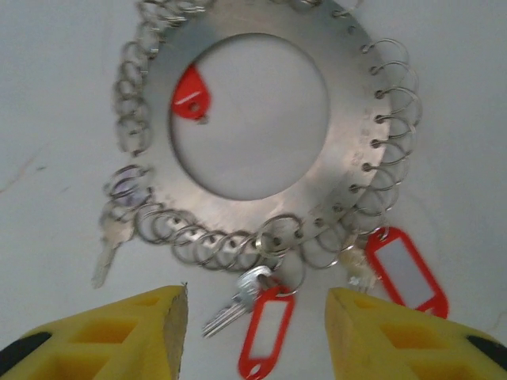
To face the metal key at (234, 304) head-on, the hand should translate 0.4 in to the left and 2.1 in down.
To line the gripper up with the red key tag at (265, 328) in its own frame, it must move 2.4 in down.
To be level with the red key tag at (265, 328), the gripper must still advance 1.6 in.
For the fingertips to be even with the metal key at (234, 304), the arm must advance 1.9 in.
